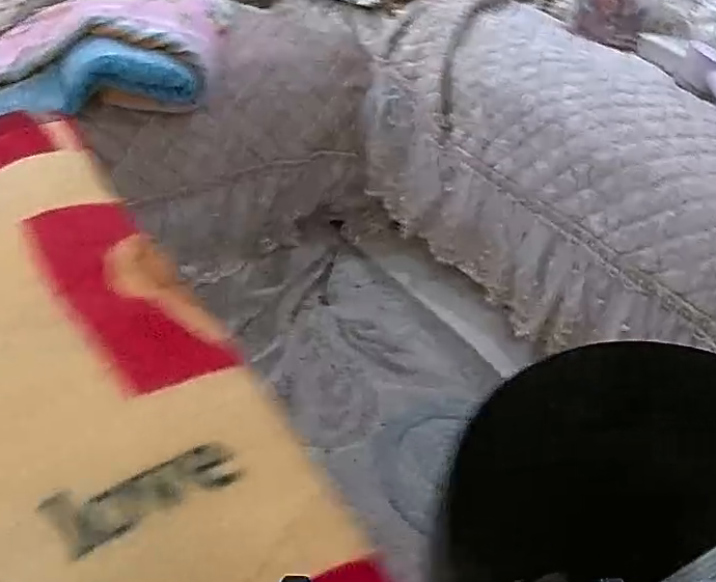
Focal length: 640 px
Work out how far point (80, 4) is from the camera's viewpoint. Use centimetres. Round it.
83 cm
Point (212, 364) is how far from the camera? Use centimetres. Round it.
22 cm
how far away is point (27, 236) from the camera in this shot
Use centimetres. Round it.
29 cm
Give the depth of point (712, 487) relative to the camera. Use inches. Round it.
10 in
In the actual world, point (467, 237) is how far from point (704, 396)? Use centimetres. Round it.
75 cm
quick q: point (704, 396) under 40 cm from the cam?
Yes
